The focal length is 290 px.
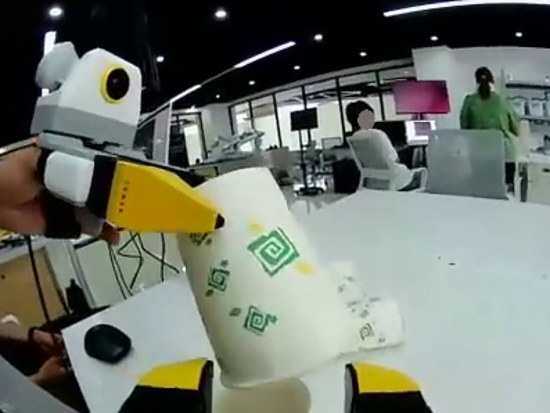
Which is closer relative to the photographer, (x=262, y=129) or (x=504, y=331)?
(x=504, y=331)

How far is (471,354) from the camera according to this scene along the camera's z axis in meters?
0.265

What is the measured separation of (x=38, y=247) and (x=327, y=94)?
5390mm

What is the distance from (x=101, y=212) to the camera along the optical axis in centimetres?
11.2

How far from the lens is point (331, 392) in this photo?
0.268 meters

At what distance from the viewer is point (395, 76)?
4.891 metres

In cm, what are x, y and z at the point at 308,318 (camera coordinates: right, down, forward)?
(1.2, 4.1, 10.2)

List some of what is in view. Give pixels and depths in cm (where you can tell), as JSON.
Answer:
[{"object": "black mouse", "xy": [108, 343], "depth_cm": 36.2}, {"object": "held cup", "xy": [272, 290], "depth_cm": 10.5}, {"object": "white table", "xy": [524, 324]}]

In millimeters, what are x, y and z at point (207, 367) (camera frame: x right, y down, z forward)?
(-24, 57, 91)

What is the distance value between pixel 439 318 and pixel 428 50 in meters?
5.331

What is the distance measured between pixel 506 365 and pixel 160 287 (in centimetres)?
64.1

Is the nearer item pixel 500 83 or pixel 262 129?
pixel 500 83

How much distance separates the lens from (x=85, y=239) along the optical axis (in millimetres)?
525

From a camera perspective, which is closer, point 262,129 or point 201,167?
point 201,167

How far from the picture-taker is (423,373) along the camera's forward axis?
10.30 inches

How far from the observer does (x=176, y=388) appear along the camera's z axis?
7.4 cm

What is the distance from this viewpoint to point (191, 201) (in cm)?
10.7

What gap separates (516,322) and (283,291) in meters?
0.408
